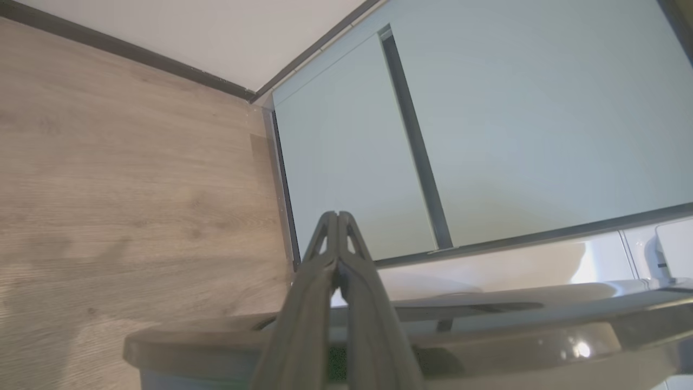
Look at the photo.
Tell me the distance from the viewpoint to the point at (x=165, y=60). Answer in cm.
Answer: 70.2 cm
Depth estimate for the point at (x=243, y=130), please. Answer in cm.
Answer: 85.0 cm
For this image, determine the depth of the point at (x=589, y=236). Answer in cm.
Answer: 36.3 cm
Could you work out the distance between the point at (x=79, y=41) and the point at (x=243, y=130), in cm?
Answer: 42.3 cm
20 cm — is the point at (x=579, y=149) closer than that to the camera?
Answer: Nope
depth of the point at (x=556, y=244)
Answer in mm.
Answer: 388 mm
